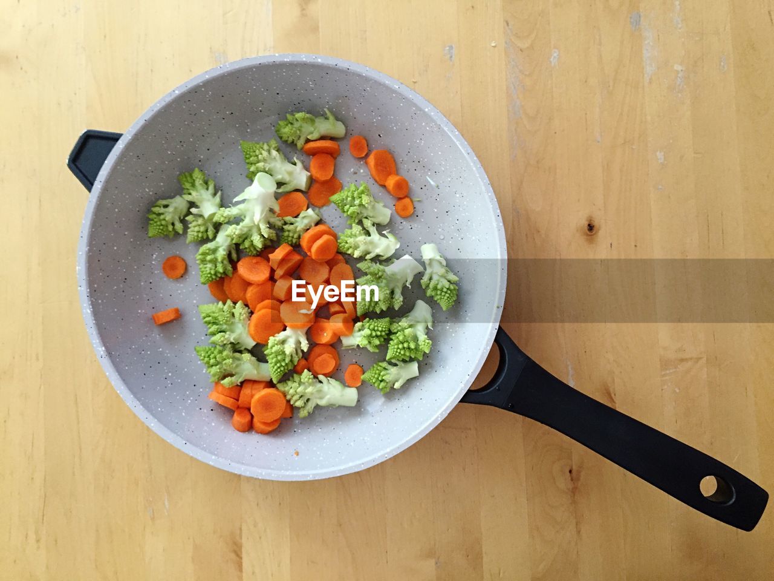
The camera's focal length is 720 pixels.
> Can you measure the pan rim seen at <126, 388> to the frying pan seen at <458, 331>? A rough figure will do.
around 22 cm
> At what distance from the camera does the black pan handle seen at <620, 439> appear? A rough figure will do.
around 45 cm
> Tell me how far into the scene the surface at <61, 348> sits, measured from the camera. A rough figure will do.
around 50 cm
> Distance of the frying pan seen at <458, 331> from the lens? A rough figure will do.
around 49 cm
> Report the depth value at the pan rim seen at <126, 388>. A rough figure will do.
around 45 cm
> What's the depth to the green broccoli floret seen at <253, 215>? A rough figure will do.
around 48 cm
